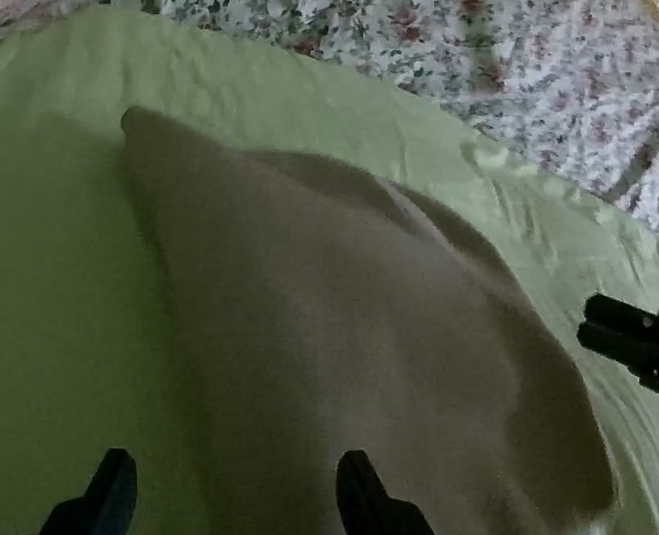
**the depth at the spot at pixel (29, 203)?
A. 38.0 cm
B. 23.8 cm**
B.

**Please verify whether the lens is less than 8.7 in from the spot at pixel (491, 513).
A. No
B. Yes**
B.

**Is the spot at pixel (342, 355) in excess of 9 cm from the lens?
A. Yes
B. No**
A.

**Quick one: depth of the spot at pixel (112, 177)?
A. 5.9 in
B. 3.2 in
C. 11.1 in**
C.

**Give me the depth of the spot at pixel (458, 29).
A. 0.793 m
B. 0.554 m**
B.

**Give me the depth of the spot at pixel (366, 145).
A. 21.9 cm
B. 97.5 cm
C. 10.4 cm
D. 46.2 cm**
D.

